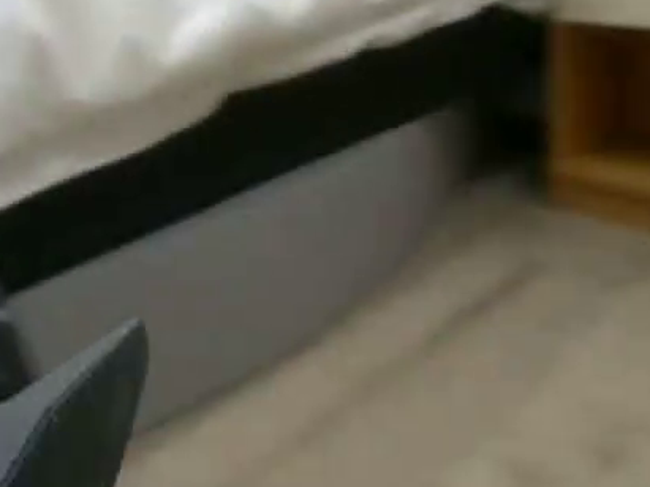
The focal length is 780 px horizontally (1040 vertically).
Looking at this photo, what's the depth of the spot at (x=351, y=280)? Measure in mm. about 1180 mm
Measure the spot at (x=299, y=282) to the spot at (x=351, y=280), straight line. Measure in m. about 0.115 m
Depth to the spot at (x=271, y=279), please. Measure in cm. about 105.8 cm
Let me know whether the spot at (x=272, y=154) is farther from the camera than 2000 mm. no
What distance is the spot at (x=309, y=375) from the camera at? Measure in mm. about 1051 mm
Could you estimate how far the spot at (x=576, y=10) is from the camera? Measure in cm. about 132.2 cm
